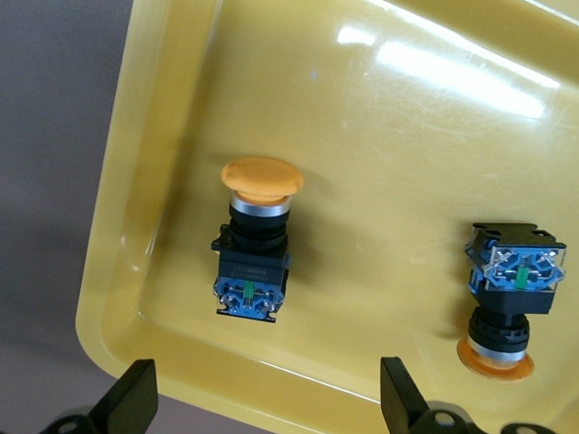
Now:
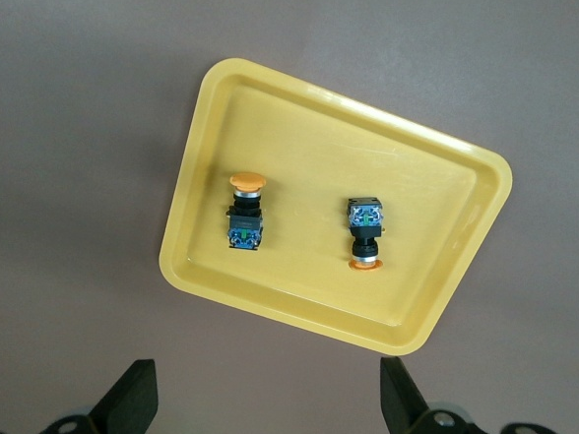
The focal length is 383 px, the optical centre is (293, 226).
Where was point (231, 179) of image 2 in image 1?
[226, 172]
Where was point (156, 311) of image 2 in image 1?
hidden
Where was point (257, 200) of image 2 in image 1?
[281, 221]
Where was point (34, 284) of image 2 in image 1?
out of view
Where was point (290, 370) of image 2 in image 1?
out of view
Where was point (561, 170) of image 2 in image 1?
out of view
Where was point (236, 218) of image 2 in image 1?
[234, 259]
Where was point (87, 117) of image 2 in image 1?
out of view
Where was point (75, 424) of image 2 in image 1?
on the gripper
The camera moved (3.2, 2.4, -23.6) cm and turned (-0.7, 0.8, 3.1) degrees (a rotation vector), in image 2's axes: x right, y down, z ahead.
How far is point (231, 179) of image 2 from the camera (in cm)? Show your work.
In image 1: (226, 172)
Lens distortion: small
With the camera's turn undone = (226, 172) rotated by (0.7, -0.8, -3.1) degrees = (217, 171)
Disparity in x = 217 - 231 = -14 px
Pixels from centre = 217 - 293 = -76 px
Depth = (focal length * move right - pixels from centre * move ahead) / disparity = (383 * 3.2 - (-76) * (-23.6)) / (-14) = (1225.6 - 1793.6) / (-14) = -568 / (-14) = 40.6 cm
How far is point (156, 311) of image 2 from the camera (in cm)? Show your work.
In image 1: hidden, so can't triangulate
Estimated depth ~ 48.7 cm
